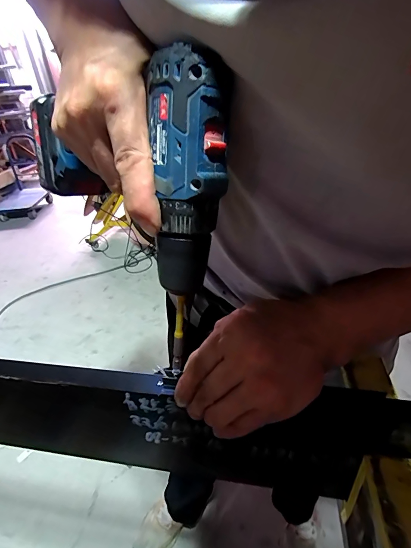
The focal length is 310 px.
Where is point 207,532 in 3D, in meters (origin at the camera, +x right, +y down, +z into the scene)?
(0.005, 0.792, 0.962)

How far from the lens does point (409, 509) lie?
22.3cm

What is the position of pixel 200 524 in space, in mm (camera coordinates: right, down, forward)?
(-15, 782, 980)

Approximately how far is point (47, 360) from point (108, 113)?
171.6 centimetres

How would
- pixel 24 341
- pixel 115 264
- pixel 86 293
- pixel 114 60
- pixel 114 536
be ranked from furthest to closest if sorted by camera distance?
pixel 115 264 → pixel 86 293 → pixel 24 341 → pixel 114 536 → pixel 114 60

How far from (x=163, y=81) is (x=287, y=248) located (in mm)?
154

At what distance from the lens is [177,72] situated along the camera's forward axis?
0.177 meters

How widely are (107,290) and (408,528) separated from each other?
2.070 meters

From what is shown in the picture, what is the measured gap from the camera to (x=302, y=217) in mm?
244

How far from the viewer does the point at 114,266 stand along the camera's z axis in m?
2.359

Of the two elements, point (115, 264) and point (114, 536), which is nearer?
point (114, 536)

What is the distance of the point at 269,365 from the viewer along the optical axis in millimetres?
210

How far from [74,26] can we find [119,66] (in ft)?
0.220

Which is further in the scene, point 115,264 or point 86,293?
point 115,264

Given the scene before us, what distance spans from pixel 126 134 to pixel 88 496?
4.114ft

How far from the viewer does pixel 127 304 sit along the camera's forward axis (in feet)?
6.450

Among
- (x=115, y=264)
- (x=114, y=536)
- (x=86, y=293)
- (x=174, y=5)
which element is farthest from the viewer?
(x=115, y=264)

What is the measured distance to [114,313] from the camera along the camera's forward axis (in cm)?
189.6

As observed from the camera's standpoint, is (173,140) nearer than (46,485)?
Yes

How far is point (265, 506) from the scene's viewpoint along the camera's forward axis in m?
1.007

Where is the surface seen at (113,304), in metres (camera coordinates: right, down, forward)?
(-0.578, 0.195, 1.983)

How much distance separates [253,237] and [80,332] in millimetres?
1717

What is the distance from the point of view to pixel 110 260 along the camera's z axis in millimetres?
2439
